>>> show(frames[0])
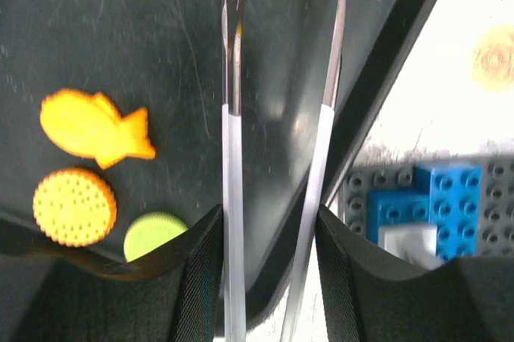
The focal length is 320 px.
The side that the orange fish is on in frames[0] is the left.
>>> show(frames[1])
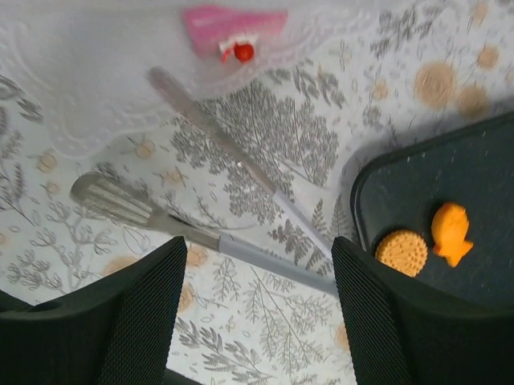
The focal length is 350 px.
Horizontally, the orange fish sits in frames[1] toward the right.
